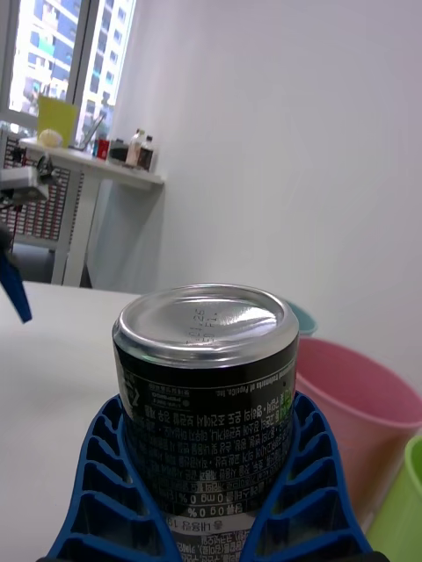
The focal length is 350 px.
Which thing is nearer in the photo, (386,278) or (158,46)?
(386,278)

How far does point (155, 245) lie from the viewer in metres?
1.56

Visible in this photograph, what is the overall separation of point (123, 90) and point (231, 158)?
223.3cm

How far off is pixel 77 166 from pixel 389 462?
4.767 feet

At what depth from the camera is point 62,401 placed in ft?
1.75

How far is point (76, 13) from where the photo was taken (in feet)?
9.36

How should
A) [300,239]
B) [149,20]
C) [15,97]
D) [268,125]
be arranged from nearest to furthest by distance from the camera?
1. [300,239]
2. [268,125]
3. [149,20]
4. [15,97]

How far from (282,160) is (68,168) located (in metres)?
0.96

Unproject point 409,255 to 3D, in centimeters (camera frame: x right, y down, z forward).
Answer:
(31.2, -4.3, 52.9)

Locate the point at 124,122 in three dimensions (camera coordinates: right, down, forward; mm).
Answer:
(-621, -1208, 2572)

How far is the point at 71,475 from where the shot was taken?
0.42 meters

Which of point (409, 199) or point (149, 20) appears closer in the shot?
point (409, 199)

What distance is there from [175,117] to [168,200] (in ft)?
1.36

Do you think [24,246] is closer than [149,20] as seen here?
No

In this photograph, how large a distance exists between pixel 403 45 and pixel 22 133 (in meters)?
3.14

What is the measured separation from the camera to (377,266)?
1.886 feet

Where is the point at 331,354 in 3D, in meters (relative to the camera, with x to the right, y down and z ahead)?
(0.169, 0.096, 0.468)

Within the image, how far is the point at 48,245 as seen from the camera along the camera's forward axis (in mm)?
3110

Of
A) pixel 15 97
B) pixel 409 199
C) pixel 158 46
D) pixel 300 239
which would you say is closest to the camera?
pixel 409 199

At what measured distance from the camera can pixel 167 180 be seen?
153.4 cm

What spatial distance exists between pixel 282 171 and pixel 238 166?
0.715 feet

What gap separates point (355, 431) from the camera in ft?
1.05

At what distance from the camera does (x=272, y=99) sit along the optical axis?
0.91m
